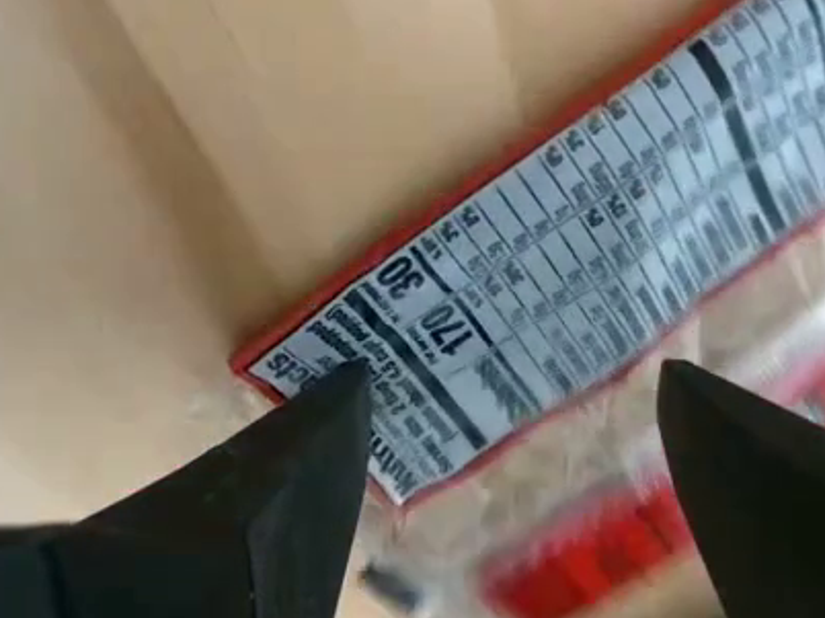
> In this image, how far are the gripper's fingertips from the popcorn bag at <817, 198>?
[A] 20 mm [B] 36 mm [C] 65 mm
[C]
